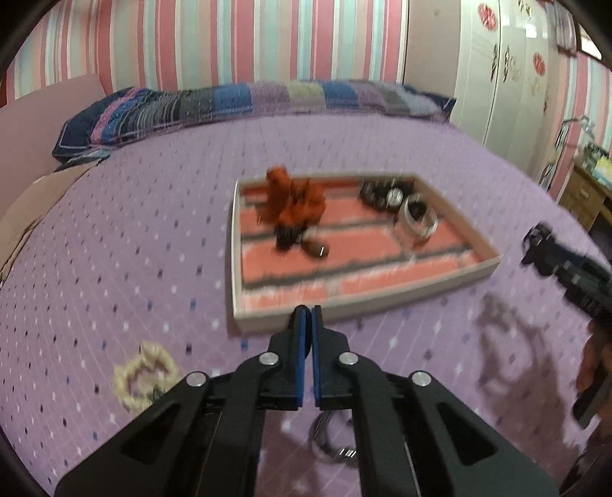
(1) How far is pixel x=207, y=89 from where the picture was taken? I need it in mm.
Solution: 935 millimetres.
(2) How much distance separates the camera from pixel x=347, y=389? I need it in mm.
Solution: It's roughly 62 millimetres from the lens.
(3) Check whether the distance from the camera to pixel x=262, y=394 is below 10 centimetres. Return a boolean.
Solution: True
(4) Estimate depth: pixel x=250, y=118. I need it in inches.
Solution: It's about 33.3 inches away.
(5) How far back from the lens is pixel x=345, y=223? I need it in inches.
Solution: 12.7 inches.
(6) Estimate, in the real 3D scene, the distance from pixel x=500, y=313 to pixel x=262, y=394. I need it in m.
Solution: About 0.290 metres, straight-line.
